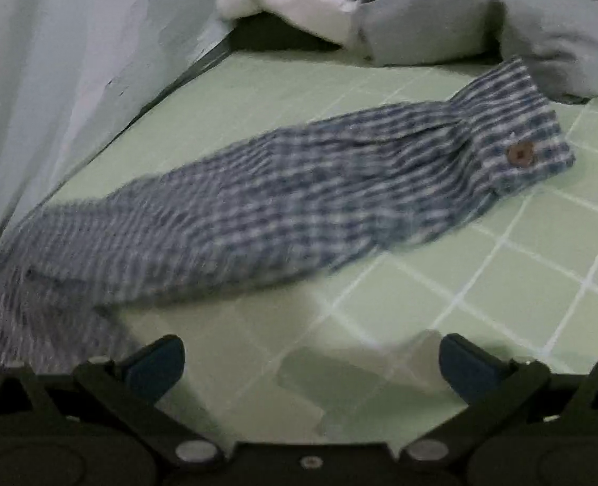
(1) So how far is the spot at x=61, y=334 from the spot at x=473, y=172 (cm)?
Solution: I'd say 28.5 centimeters.
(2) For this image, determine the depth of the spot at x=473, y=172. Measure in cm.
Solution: Close to 17.5 centimeters.
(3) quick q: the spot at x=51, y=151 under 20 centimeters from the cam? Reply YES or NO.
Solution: NO
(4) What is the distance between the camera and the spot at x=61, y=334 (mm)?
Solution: The camera is 245 millimeters from the spot at x=61, y=334.
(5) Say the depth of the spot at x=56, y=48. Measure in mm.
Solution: Looks like 424 millimeters.
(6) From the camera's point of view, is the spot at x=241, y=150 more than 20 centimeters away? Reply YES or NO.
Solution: YES
